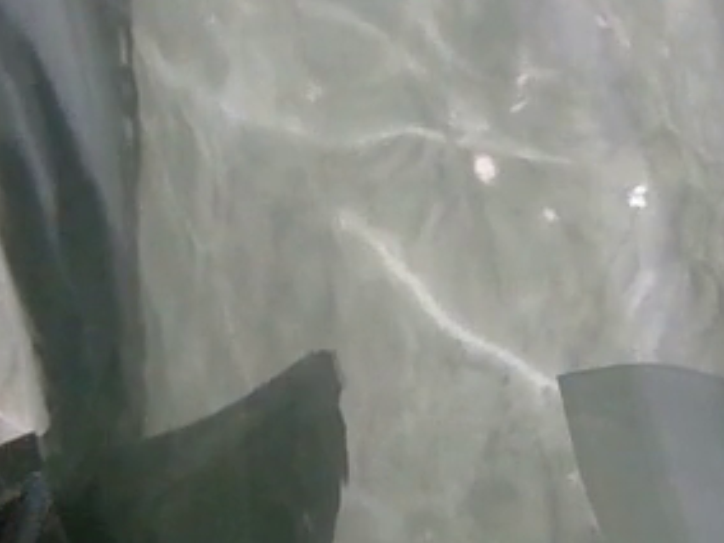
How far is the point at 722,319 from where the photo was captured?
0.243 m

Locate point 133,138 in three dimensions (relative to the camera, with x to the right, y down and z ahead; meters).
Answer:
(-0.043, -0.026, 0.233)

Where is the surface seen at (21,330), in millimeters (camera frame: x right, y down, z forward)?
(-67, 12, 250)

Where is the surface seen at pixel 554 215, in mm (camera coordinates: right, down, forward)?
(42, -12, 238)

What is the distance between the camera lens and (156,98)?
0.755 ft

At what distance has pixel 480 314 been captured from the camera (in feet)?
0.786

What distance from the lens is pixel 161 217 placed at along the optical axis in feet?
0.770

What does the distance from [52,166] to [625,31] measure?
0.398ft

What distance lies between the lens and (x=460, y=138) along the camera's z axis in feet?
0.769

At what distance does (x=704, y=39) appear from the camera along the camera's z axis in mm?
236

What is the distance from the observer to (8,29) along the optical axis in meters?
0.245

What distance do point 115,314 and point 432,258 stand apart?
64 millimetres

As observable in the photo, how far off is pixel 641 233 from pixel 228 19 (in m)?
0.097

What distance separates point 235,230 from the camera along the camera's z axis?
235mm

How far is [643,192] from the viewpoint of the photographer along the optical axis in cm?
23.8

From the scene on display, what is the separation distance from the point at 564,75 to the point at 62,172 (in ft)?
0.341

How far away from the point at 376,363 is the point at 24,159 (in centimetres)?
8.2
